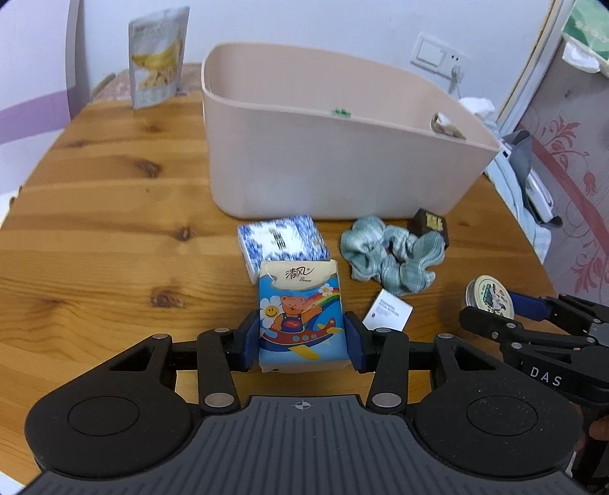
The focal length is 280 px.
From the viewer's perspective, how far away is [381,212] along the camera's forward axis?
0.880ft

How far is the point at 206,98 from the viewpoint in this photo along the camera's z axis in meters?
0.160

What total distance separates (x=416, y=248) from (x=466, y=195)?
0.229 metres

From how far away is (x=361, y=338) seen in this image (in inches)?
4.33

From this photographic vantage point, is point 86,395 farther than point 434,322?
No

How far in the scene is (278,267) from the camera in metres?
0.157

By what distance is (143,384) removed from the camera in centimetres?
6.1

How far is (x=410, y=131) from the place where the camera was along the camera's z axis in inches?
7.14

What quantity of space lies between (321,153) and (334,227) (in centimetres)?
9.2

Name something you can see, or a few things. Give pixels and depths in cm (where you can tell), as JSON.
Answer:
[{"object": "green scrunchie", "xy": [392, 254]}, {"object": "round wooden table", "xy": [95, 243], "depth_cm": 20.6}, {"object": "banana-chip bag", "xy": [158, 56], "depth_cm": 30.7}, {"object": "blue cartoon-bear tissue pack", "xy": [300, 315], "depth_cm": 14.0}, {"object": "blue-and-white patterned tissue pack", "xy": [282, 240], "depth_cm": 22.1}]

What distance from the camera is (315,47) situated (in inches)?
20.33

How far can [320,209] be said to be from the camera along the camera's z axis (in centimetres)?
25.1

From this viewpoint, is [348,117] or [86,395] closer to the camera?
[86,395]

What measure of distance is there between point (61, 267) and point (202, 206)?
15.0cm

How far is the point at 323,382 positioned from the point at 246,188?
155 millimetres

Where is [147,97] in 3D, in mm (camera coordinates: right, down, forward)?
(-240, -233, 343)

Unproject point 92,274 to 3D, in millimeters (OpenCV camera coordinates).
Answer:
(-175, 21, 188)

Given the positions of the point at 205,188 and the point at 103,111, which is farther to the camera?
the point at 103,111
